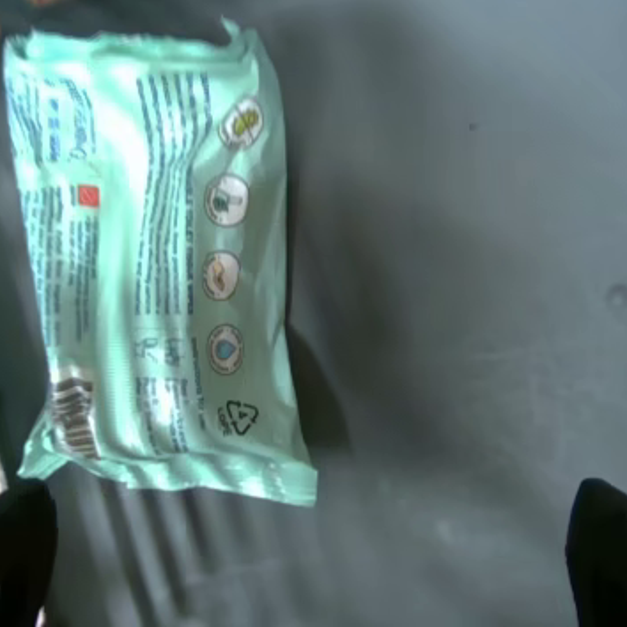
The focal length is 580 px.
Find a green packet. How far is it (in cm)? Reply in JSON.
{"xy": [147, 114], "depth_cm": 13.8}
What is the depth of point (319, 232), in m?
0.165
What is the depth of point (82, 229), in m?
0.142
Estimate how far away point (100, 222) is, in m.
0.143
